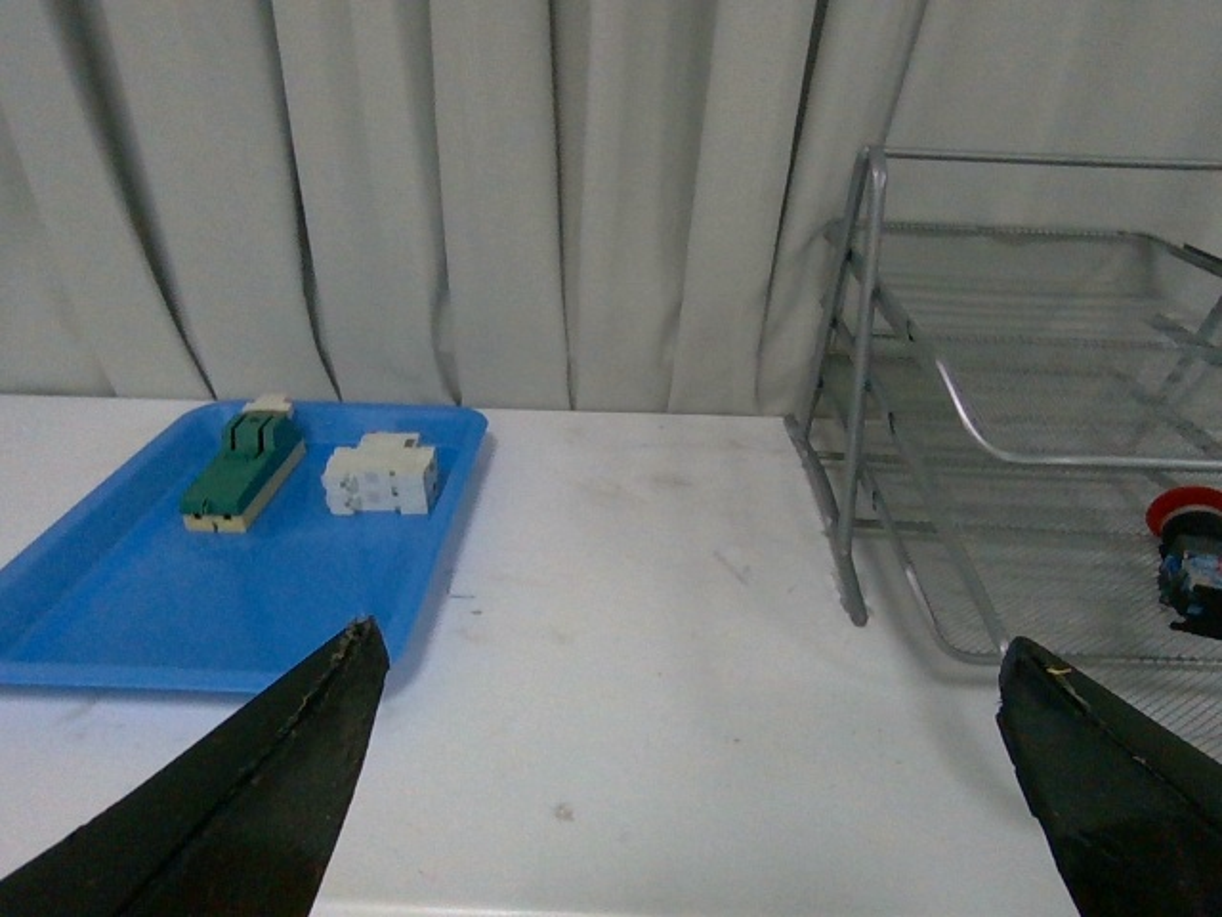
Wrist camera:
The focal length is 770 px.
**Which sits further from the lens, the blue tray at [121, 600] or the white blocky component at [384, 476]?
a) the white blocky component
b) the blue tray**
a

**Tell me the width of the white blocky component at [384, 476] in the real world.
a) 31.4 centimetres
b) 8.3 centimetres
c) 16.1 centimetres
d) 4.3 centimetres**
b

